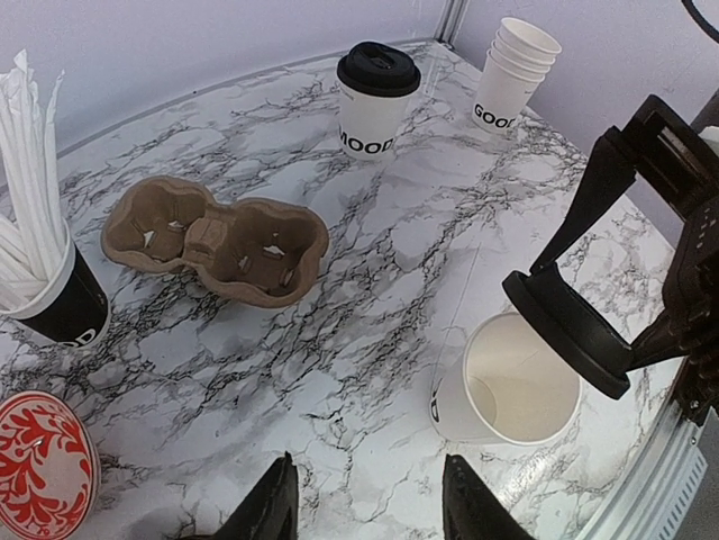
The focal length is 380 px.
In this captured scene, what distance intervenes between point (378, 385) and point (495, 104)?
0.413m

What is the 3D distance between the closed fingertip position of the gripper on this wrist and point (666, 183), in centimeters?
15.3

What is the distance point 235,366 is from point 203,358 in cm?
2.9

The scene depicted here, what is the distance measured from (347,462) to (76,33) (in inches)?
22.09

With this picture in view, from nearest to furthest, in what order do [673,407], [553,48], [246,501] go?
[246,501] < [673,407] < [553,48]

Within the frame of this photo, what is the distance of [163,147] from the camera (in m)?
0.411

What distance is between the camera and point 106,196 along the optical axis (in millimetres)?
364

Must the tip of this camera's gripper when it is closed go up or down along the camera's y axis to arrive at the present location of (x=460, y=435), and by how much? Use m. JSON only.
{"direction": "down", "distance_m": 0.065}

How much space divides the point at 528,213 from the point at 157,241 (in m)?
0.431

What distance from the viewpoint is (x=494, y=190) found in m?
0.455

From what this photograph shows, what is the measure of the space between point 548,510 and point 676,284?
30.7 centimetres

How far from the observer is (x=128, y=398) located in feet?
0.876

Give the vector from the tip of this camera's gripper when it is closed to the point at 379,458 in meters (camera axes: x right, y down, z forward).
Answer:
(0.009, 0.091, 0.188)

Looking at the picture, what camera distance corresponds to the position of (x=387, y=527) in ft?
0.829

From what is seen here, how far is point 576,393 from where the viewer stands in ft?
0.703

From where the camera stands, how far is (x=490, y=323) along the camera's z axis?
0.748 feet

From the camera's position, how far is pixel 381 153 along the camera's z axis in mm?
437

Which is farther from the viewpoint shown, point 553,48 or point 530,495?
point 553,48

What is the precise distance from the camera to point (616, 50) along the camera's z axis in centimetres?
46.2

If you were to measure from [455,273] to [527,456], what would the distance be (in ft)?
0.633

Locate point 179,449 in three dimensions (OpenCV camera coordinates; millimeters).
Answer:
(-150, 137, 256)

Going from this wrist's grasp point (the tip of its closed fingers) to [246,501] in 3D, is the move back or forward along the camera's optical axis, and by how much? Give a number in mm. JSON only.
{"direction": "back", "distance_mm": 23}

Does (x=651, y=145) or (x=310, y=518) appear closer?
(x=651, y=145)

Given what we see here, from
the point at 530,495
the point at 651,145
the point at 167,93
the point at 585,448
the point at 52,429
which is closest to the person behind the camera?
the point at 651,145

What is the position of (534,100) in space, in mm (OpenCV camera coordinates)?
(333, -351, 648)

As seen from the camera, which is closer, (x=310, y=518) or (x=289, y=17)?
(x=310, y=518)

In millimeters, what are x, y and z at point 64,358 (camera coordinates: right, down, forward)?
(-280, 75, 269)
